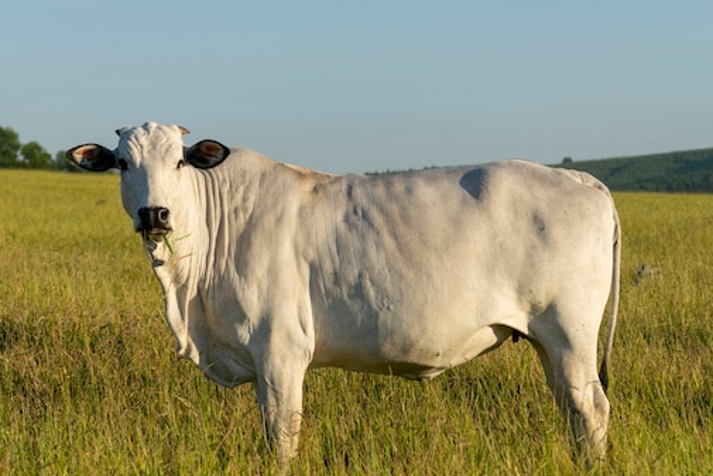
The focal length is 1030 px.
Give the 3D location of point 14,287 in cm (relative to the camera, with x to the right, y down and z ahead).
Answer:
(-345, 50, 1034)

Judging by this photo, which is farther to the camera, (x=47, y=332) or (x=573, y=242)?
(x=47, y=332)

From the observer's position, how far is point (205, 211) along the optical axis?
577cm

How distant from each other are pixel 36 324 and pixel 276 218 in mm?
3224

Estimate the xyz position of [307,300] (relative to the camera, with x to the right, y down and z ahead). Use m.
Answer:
(-0.26, 0.33, 5.42)

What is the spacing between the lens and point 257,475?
436 centimetres

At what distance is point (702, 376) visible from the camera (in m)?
6.82

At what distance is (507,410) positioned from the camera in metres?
6.26

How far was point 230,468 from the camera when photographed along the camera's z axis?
438 cm

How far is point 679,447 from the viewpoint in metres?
4.72

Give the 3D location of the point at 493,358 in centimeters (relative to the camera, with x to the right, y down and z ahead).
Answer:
(98, 86, 735)

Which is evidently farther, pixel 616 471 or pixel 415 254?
pixel 415 254

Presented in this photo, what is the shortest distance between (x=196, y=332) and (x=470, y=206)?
1651 mm

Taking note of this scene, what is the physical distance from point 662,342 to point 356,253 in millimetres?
3702

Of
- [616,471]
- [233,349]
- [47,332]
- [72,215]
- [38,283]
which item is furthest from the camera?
[72,215]

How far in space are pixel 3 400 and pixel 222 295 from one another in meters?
2.06

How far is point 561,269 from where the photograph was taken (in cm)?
549

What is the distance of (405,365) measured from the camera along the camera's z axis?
5554mm

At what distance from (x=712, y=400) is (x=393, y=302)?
233cm

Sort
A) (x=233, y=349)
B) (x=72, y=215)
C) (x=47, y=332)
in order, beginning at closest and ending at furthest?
(x=233, y=349) → (x=47, y=332) → (x=72, y=215)

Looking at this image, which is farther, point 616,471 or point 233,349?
point 233,349

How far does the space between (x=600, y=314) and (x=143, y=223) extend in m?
2.51

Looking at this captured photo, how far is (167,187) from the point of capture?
5368 millimetres
